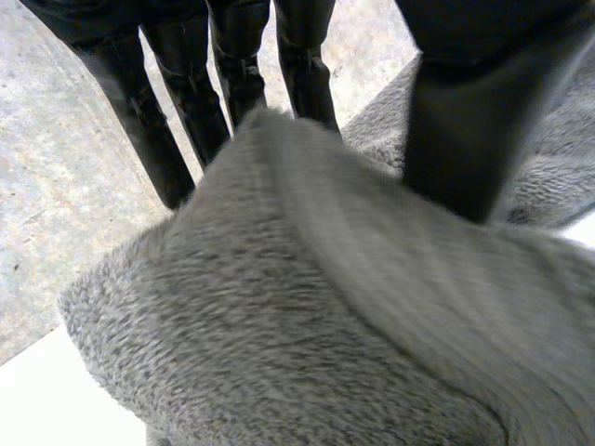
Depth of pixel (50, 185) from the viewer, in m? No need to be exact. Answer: 0.50
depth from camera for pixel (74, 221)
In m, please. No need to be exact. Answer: 0.52
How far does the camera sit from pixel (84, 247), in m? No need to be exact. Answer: 0.52
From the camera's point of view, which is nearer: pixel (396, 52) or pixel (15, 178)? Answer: pixel (15, 178)
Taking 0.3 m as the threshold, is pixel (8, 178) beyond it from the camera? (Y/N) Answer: Y
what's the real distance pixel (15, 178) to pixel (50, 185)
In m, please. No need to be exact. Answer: 0.04
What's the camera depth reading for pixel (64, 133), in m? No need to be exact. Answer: 0.50
